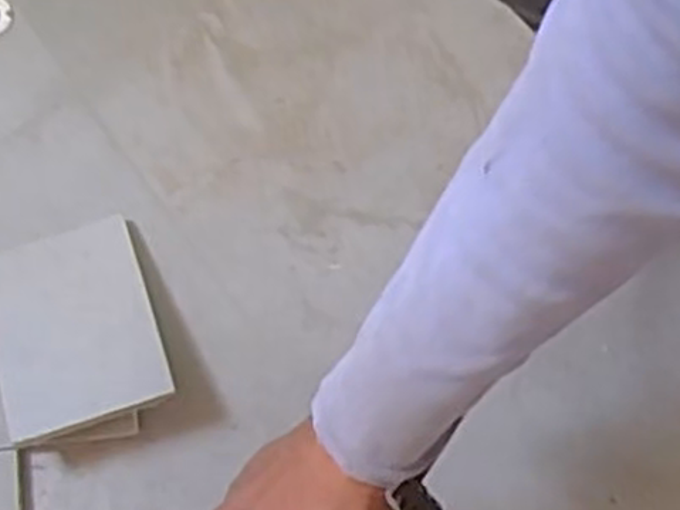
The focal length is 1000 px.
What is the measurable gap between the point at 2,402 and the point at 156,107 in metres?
0.206

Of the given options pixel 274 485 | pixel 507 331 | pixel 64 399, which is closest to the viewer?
pixel 507 331

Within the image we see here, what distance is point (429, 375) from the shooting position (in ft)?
1.234

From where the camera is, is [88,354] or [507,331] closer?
[507,331]

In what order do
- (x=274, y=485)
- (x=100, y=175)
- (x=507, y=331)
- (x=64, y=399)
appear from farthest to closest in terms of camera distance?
1. (x=100, y=175)
2. (x=64, y=399)
3. (x=274, y=485)
4. (x=507, y=331)

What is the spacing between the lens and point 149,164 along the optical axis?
0.620m

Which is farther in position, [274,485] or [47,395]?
[47,395]

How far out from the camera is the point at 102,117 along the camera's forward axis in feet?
2.050

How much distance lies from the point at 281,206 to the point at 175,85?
0.105m

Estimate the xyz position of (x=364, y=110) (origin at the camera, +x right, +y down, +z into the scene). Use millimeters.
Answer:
(15, -92, 642)

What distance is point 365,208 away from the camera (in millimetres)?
624

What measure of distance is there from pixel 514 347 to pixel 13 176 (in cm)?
36.5

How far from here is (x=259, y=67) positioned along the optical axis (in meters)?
0.643

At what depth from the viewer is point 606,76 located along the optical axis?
319 millimetres

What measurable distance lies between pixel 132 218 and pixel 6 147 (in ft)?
0.301

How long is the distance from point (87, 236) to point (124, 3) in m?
0.156

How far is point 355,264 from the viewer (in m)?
0.611

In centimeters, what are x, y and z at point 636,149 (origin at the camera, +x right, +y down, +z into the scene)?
(9.4, -3.3, 32.5)

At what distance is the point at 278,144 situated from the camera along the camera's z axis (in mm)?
632

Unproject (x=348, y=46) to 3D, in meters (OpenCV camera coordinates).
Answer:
(0.005, -0.135, 0.651)

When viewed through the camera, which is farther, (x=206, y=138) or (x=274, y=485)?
(x=206, y=138)

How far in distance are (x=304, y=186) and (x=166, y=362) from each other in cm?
14.1

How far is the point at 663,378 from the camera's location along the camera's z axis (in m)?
0.624
